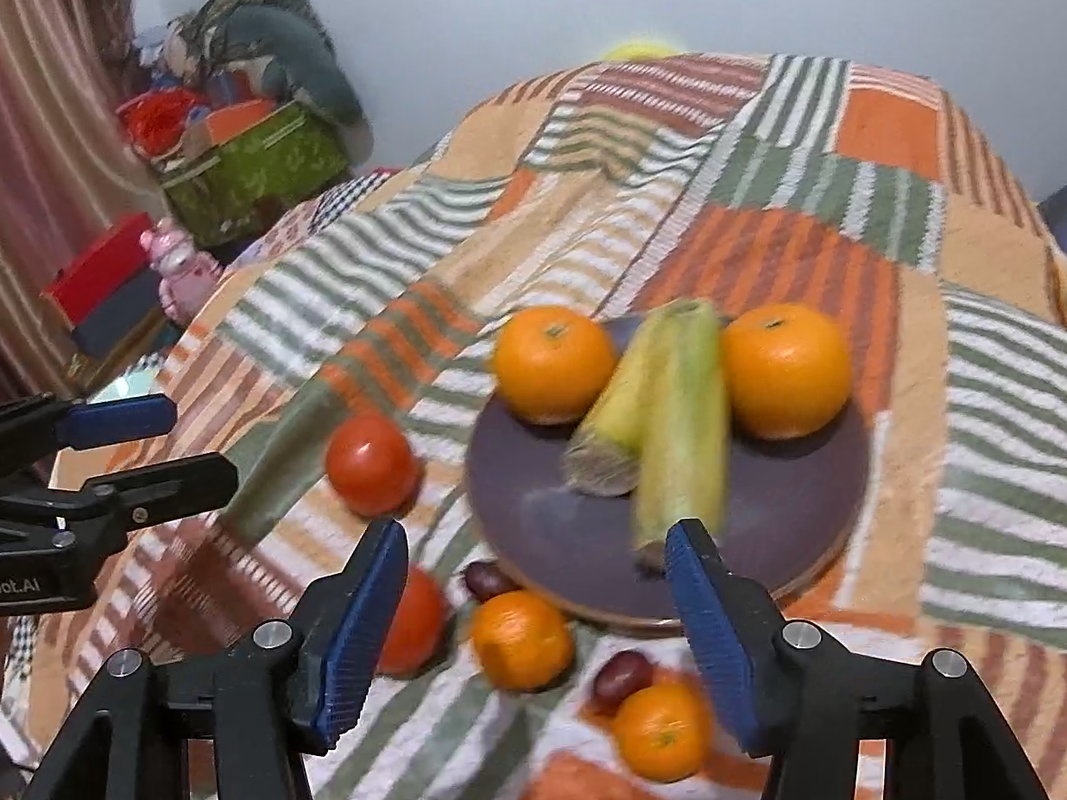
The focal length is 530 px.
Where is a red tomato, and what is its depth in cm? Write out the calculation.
Location: (373, 466)
Edge pixels: (343, 423), (399, 508)
Size in pixels = √((399 - 343)² + (508 - 423)²) = 102 px
Physical size ≈ 5.2 cm
Depth = focal length × physical size / size in pixels = 530 × 5.2 / 102 = 27.0 cm
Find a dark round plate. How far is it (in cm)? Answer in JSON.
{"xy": [795, 493], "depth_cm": 21.4}
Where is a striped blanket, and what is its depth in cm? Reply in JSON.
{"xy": [972, 536], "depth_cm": 17.7}
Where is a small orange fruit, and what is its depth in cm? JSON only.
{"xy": [786, 356], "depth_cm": 21.0}
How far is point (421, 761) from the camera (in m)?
0.162
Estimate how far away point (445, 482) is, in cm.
26.7
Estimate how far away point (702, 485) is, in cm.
18.7
